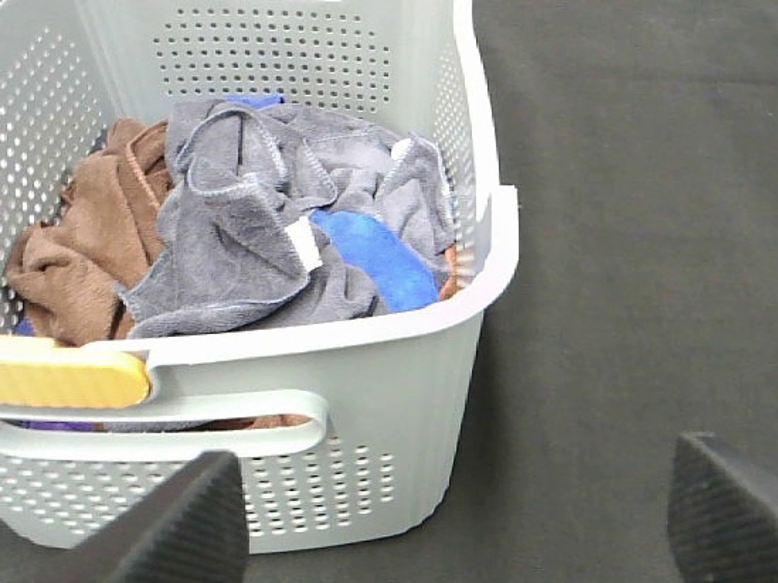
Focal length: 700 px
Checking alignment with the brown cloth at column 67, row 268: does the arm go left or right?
left
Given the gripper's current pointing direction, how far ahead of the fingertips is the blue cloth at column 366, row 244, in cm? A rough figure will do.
31 centimetres
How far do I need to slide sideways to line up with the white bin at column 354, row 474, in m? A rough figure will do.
0.04 metres left
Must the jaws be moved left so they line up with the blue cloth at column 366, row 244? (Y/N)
Y
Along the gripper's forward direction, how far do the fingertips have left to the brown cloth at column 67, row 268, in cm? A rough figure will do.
26 centimetres
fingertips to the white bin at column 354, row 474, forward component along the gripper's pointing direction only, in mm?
155 millimetres
